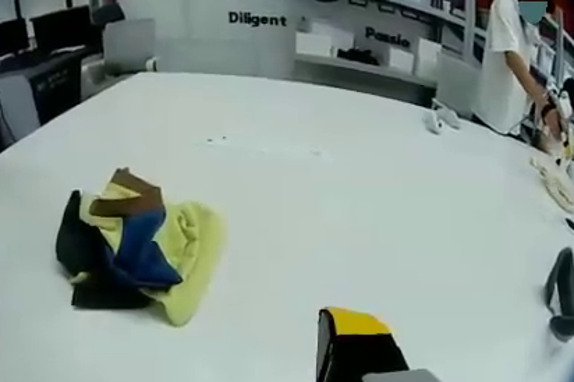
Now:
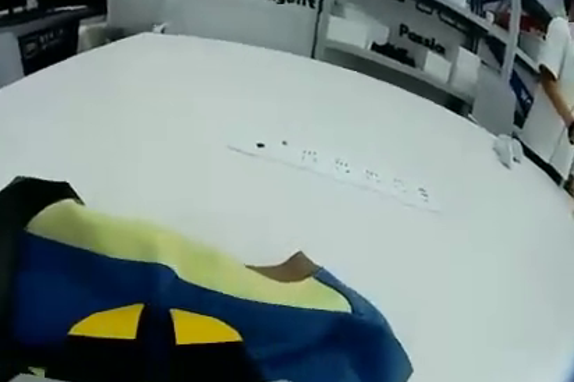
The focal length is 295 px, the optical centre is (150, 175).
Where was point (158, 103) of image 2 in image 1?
[154, 125]
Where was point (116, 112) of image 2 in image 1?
[130, 132]
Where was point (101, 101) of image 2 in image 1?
[120, 127]
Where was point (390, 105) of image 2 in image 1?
[321, 105]
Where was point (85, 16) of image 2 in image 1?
[85, 55]
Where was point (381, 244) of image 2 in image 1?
[273, 178]
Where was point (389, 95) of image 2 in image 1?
[325, 97]
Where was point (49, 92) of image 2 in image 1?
[85, 124]
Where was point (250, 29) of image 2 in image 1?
[220, 62]
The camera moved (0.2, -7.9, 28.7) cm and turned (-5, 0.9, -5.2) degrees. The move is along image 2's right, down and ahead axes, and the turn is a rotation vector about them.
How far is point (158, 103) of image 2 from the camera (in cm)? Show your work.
In image 1: (154, 125)
Lens distortion: small
With the camera's turn undone = (154, 125) rotated by (5, -0.9, 5.2) degrees = (155, 98)
Shift in y = 98 - 103 = -5 px, too small to triangulate
Estimated depth ≈ 41.8 cm
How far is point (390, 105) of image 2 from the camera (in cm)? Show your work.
In image 1: (321, 105)
Lens distortion: too large to triangulate
Estimated depth ≈ 47.5 cm
